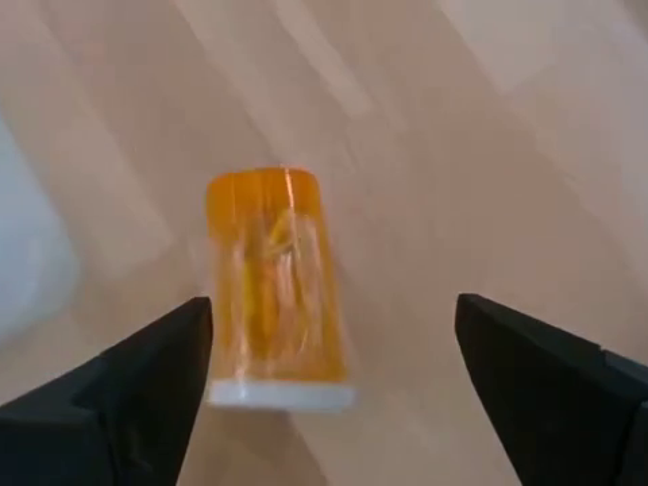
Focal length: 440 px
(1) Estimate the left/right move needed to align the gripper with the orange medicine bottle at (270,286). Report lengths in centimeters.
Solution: Left by 1.8cm.
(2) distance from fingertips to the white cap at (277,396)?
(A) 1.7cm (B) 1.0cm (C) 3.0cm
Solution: C
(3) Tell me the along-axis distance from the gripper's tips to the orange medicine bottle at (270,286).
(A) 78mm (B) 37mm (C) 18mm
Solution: C
